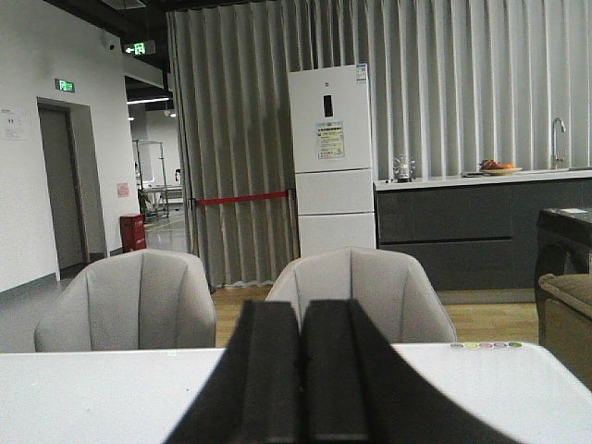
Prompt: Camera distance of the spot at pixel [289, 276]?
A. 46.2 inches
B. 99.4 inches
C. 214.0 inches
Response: A

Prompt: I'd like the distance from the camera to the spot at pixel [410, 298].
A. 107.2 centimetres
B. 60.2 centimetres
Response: A

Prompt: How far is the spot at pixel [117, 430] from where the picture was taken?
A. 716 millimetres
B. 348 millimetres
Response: A

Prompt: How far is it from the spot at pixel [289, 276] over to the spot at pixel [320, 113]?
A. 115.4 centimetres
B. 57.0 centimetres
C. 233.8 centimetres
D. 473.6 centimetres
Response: C

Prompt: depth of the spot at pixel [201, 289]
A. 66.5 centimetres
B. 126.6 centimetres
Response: B

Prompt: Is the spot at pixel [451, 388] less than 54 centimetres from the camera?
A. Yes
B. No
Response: B

